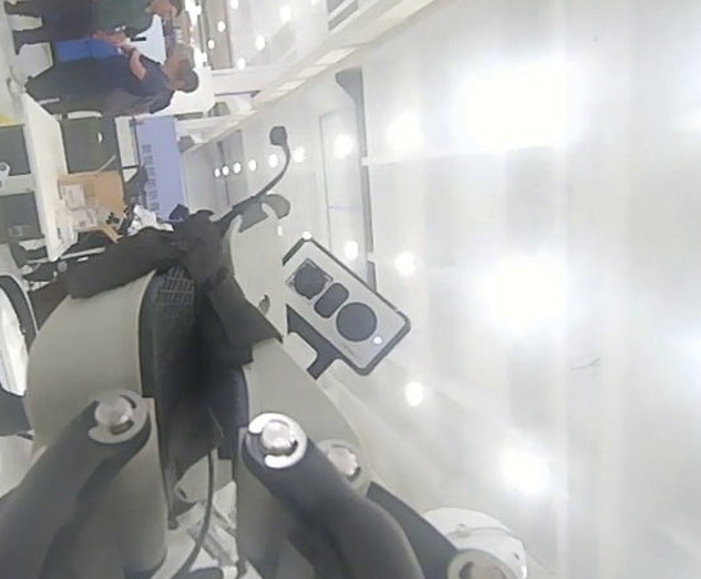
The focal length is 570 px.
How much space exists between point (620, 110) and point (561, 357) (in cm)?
182.0

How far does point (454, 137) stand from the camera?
18.435 ft

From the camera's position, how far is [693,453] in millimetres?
4292

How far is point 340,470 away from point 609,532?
5.32 m

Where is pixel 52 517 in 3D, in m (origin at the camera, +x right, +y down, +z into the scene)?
(-0.042, 0.033, 0.073)

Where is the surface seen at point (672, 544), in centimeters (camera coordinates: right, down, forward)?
(201.7, 170.5, 446.0)

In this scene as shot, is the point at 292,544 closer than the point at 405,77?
Yes

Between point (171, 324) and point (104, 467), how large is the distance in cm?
4.5

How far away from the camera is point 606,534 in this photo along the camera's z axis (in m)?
4.81

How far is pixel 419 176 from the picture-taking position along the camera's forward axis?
19.766 ft

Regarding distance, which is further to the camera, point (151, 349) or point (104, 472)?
point (151, 349)

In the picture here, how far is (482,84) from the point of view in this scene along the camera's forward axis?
536.6 cm

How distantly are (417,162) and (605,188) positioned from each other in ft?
6.22

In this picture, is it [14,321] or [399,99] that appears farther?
[399,99]

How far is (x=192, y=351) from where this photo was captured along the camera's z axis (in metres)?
0.13

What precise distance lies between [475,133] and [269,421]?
18.440 ft

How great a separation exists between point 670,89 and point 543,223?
117.7 centimetres

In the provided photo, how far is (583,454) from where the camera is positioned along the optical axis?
4.90 m

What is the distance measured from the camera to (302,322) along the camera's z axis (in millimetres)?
269

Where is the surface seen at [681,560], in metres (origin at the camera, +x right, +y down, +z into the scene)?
(2.050, 1.786, 4.420)

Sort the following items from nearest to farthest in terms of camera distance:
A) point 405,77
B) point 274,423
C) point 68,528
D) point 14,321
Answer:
point 68,528, point 274,423, point 14,321, point 405,77

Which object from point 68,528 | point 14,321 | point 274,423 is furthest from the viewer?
point 14,321

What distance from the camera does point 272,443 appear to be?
9.5 centimetres
